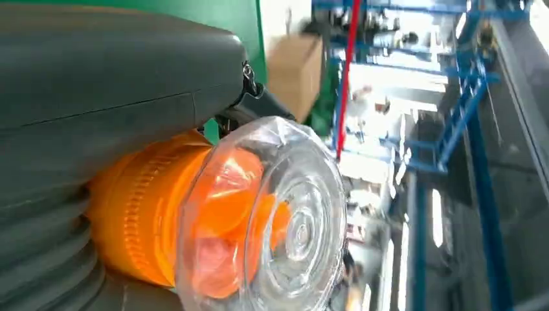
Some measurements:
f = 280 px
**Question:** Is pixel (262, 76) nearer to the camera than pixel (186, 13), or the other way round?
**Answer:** I'd say pixel (186, 13).

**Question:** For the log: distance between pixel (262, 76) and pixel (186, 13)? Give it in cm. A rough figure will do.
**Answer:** About 37 centimetres apart.

